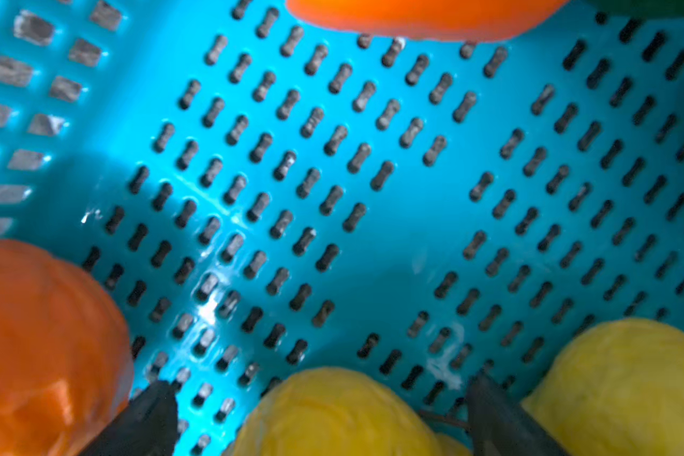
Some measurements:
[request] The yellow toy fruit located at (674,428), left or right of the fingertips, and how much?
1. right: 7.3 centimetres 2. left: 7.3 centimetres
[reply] 1
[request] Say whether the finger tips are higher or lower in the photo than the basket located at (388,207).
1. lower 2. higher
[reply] 1
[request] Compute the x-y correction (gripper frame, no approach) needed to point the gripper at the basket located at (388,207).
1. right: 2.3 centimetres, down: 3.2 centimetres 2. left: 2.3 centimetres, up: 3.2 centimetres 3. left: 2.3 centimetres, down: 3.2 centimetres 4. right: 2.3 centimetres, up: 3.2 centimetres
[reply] 4
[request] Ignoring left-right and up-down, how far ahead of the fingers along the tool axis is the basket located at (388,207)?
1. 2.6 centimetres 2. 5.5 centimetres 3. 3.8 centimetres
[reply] 3
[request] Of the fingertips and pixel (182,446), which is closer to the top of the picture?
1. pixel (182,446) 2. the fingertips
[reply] 2
